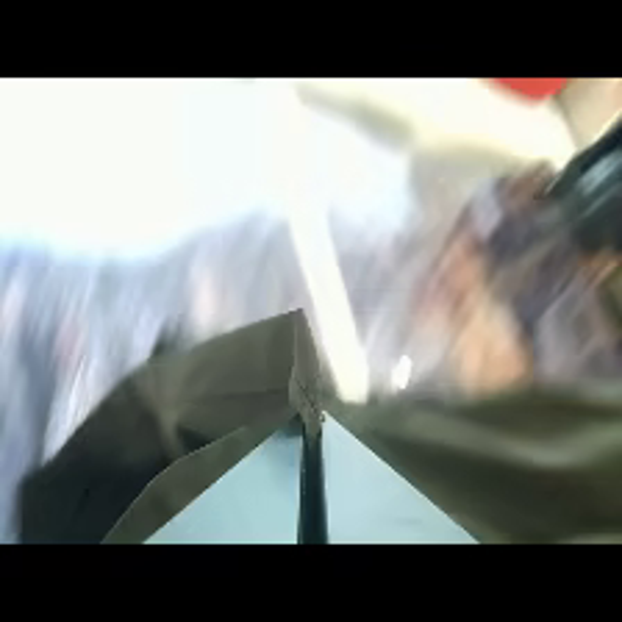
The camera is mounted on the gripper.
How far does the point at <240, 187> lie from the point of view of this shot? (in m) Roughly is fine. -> 0.74 meters
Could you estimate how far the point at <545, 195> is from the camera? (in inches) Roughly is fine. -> 46 inches
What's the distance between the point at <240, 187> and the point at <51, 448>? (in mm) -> 375 millimeters
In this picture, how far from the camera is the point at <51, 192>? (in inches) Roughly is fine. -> 24 inches
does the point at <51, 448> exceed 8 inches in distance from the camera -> Yes
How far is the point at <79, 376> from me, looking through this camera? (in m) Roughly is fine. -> 0.52 meters
